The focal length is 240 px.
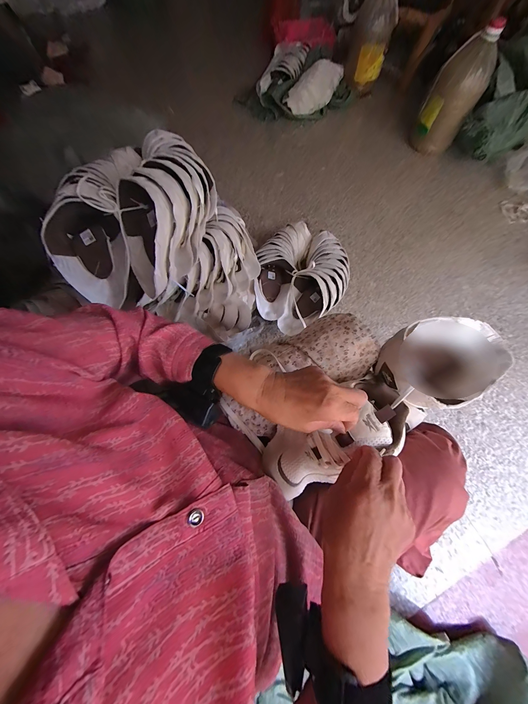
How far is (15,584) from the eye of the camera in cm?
12.0

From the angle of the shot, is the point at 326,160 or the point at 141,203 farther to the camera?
the point at 326,160

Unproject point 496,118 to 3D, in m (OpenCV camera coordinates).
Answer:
(0.962, -0.967, 0.993)

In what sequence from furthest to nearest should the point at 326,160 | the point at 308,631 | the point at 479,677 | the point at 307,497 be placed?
1. the point at 326,160
2. the point at 479,677
3. the point at 307,497
4. the point at 308,631

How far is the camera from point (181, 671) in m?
0.155

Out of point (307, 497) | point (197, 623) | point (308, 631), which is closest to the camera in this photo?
point (197, 623)

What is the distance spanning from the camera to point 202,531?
195mm

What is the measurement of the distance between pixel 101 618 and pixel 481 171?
181.0cm

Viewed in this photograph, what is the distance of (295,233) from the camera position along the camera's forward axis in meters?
0.869

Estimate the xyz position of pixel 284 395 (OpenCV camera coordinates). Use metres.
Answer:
(0.023, 0.049, 0.268)

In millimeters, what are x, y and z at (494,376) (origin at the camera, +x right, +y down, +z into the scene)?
(335, 36, 350)

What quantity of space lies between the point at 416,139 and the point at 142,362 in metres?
1.650

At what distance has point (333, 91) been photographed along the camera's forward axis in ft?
4.156

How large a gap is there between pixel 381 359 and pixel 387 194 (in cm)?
108.2

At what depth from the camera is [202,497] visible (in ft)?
0.671

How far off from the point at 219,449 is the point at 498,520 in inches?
35.13

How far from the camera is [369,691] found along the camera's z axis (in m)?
0.183

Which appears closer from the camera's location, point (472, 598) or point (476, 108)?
point (472, 598)

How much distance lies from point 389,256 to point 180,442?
1.081 metres

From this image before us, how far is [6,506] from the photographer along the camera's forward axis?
0.129m

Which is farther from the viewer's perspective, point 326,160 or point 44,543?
point 326,160

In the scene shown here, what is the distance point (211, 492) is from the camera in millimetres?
210

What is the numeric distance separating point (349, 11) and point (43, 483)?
8.045ft
